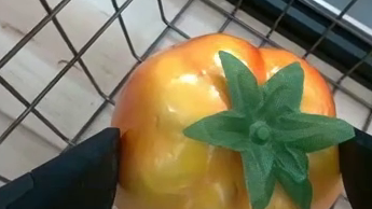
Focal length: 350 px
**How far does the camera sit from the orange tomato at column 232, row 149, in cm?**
9.5

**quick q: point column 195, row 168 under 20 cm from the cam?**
Yes

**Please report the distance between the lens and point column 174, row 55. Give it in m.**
0.113

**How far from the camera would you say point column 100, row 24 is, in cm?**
20.5

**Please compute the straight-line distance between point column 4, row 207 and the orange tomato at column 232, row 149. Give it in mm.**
54

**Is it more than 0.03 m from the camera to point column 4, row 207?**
Yes

